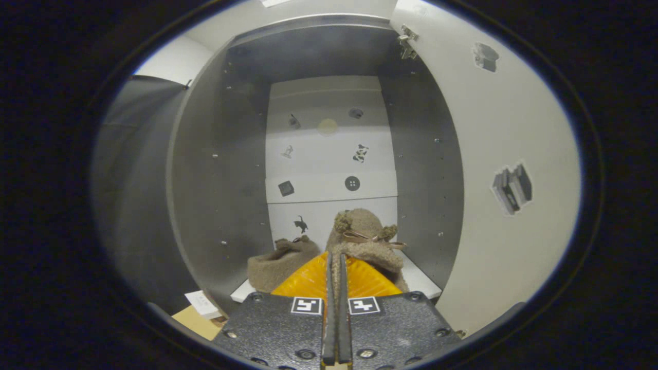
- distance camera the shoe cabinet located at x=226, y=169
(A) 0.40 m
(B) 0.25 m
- B
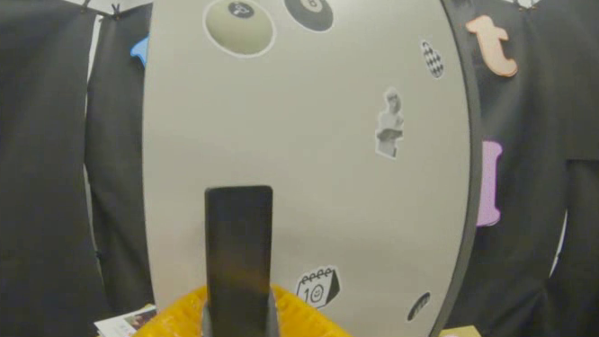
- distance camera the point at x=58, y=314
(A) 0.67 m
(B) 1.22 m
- A
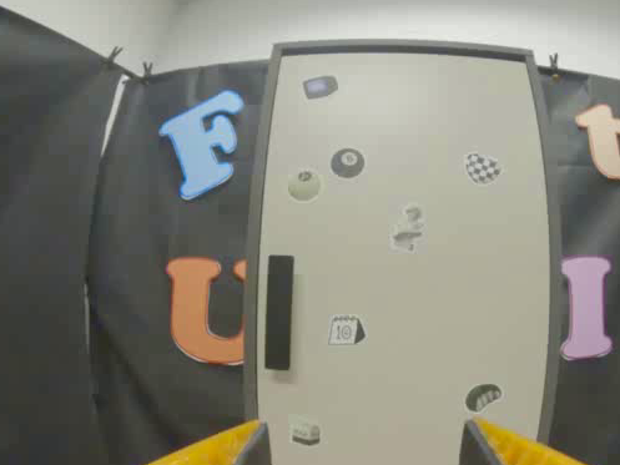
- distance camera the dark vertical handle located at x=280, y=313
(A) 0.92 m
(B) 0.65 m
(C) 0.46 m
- C
